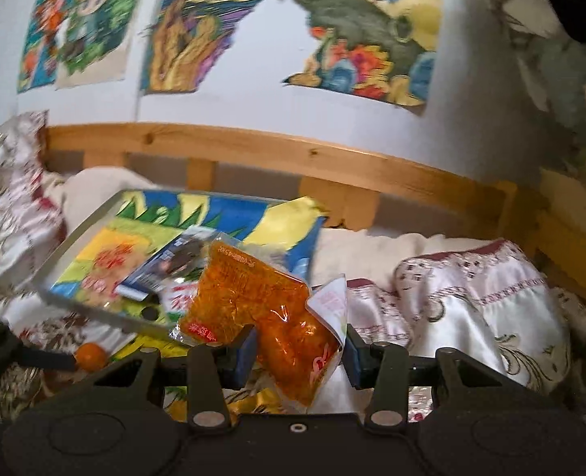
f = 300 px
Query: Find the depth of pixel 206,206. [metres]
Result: It's roughly 0.469 m from the lens.
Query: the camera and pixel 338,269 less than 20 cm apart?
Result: No
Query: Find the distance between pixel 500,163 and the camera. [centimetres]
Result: It's roughly 43.4 cm from the lens.
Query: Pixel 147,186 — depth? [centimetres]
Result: 49.2 cm from the camera.
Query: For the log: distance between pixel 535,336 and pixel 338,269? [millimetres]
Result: Close to 233 mm.
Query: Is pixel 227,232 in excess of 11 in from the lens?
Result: Yes
